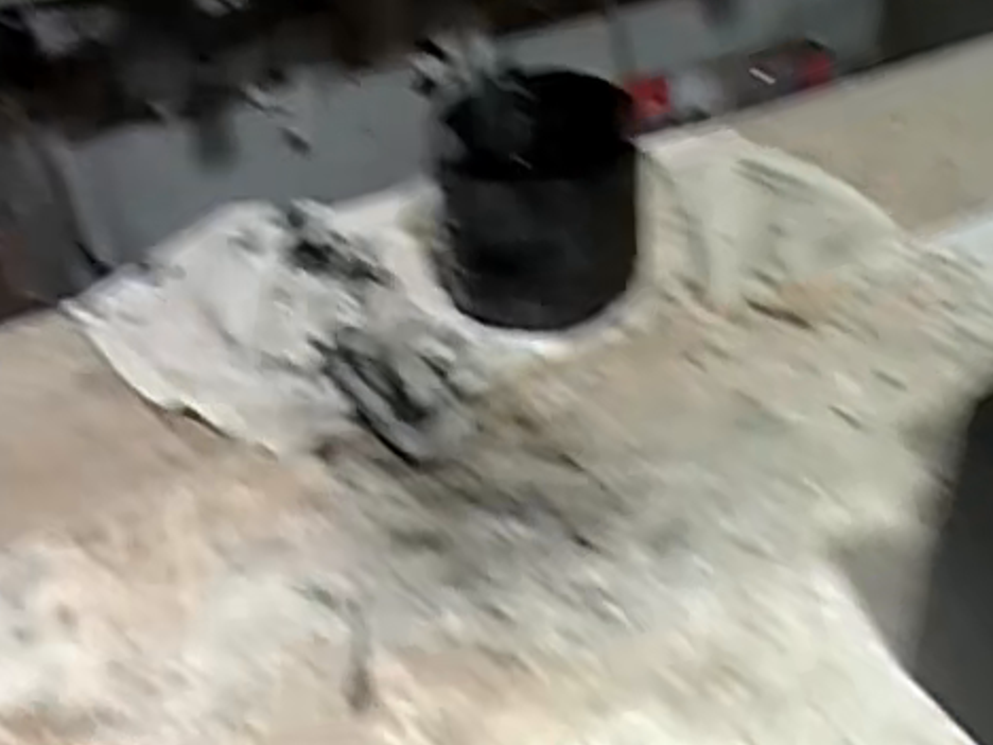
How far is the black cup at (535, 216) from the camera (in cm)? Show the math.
Opposite edges: (535, 69), (535, 332)
Actual span ≈ 12.7 cm
Span in pixels = 332 − 69 = 263 px
Focal length ≈ 1220 px
Distance = focal length × actual span ÷ span in pixels = 1220 × 12.7 ÷ 263 = 58.9 cm
